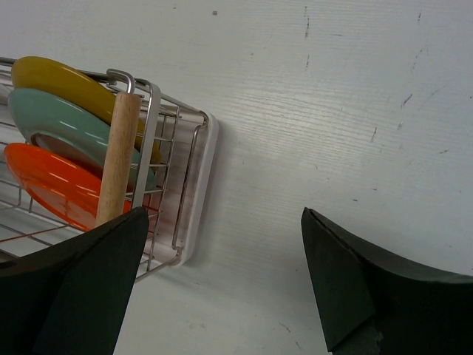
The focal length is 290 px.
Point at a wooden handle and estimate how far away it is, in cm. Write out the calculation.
Location: (126, 118)
Edge pixels: (106, 158), (130, 162)
Apparent size = sqrt((130 - 106)**2 + (162 - 158)**2) = 24 px
Physical size ~ 1.4 cm
Distance from the camera = focal length * physical size / apparent size = 290 * 1.4 / 24 = 16.9 cm
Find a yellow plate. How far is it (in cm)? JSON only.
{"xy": [38, 73], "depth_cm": 22.1}
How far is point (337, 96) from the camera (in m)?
0.300
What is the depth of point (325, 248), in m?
0.111
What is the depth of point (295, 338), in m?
0.321
